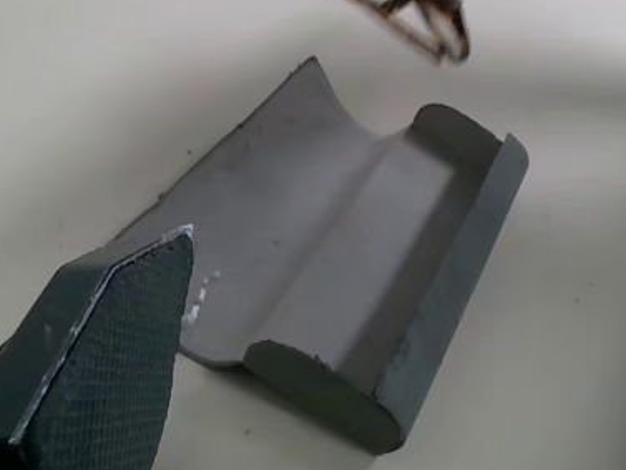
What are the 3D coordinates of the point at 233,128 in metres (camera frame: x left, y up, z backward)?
(0.036, 0.049, -0.304)

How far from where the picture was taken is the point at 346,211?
0.278 metres

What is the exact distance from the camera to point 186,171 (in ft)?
0.922

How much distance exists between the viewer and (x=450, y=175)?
11.83 inches

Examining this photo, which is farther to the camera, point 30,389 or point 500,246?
point 500,246

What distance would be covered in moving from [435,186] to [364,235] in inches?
1.87

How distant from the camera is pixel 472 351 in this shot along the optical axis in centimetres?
23.6

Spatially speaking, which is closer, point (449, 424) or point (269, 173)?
point (449, 424)

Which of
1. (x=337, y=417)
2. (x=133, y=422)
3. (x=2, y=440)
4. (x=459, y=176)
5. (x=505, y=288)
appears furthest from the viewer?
(x=459, y=176)

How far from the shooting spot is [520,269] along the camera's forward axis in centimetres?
26.5

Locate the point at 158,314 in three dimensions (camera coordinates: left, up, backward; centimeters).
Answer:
(2.0, -1.1, -9.0)

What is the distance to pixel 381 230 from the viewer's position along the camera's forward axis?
27.3 centimetres

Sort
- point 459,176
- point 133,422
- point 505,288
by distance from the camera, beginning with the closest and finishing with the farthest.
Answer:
point 133,422 → point 505,288 → point 459,176

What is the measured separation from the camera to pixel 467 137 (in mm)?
297

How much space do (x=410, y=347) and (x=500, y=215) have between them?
0.262ft

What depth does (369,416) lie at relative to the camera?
0.659 feet

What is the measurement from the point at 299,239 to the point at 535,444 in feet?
0.376

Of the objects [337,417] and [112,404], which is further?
[337,417]

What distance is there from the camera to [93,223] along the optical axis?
25.7cm

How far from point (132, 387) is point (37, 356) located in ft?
0.053

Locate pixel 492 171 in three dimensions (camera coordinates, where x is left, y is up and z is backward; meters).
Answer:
(-0.074, 0.026, -0.265)

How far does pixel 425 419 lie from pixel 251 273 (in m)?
0.083

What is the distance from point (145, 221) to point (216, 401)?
80 mm
